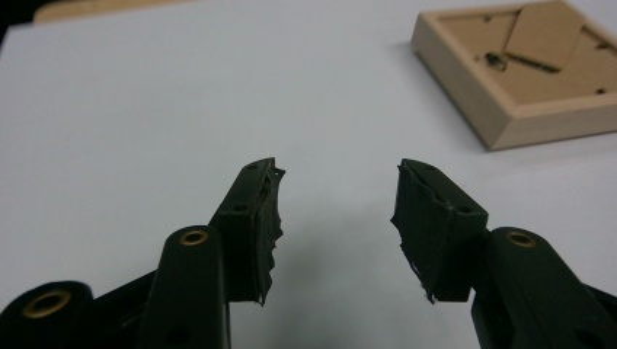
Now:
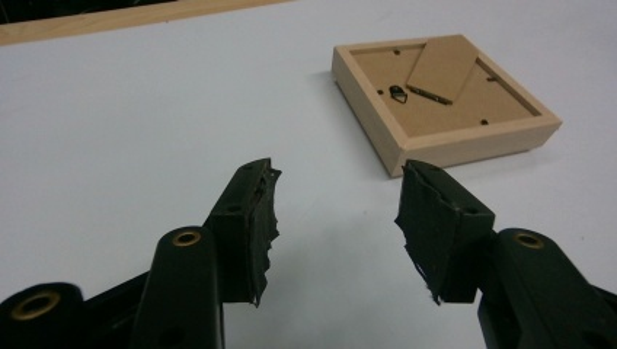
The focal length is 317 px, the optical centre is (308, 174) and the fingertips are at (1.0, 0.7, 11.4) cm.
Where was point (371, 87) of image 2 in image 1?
[465, 54]
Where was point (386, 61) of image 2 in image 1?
[478, 28]
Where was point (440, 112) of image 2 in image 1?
[547, 80]
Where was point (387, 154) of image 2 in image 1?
[487, 125]
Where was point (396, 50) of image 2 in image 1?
[487, 16]
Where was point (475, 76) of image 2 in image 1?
[582, 44]
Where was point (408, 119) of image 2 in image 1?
[511, 88]
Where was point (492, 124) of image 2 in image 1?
[609, 93]
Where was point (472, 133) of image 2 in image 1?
[588, 102]
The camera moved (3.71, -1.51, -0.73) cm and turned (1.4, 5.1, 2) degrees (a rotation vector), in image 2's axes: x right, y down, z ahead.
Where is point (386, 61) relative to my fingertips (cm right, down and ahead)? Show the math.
In image 1: (478, 28)
Lens distortion: small
Without the rotation = (478, 28) rotated by (-1.4, -5.1, -2) degrees = (437, 38)
Parallax in x = 437 − 386 = 51 px
Pixels from centre = 437 − 308 = 129 px
Depth = (focal length × move right − pixels from centre × move ahead) ÷ parallax = (317 × 3.71 − 129 × (-0.73)) ÷ 51 = (1176.07 − (-94.17)) ÷ 51 = 1270.24 ÷ 51 = 24.9 cm
Right of the camera = (x − centre x) × depth ÷ focal length = (386 − 308) × 24.9 ÷ 317 = 6.1 cm
Down from the camera = (y − centre y) × depth ÷ focal length = (61 − 174) × 24.9 ÷ 317 = -8.9 cm
From the fingertips = (right, down, depth) − fingertips = (6.1, -8.9, 24.9) − (1.0, 0.7, 11.4) = (5.1, -9.6, 13.5) cm
Between the fingers? no
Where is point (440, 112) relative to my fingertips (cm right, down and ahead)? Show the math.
In image 1: (547, 80)
Lens distortion: small
Without the rotation = (547, 80) rotated by (-1.4, -5.1, -2) degrees = (501, 86)
Parallax in x = 501 − 440 = 61 px
Pixels from centre = 501 − 308 = 193 px
Depth = (focal length × move right − pixels from centre × move ahead) ÷ parallax = (317 × 3.71 − 193 × (-0.73)) ÷ 61 = (1176.07 − (-140.89)) ÷ 61 = 1316.96 ÷ 61 = 21.6 cm
Right of the camera = (x − centre x) × depth ÷ focal length = (440 − 308) × 21.6 ÷ 317 = 9.0 cm
Down from the camera = (y − centre y) × depth ÷ focal length = (112 − 174) × 21.6 ÷ 317 = -4.2 cm
From the fingertips = (right, down, depth) − fingertips = (9.0, -4.2, 21.6) − (1.0, 0.7, 11.4) = (8.0, -4.9, 10.2) cm
Between the fingers? no
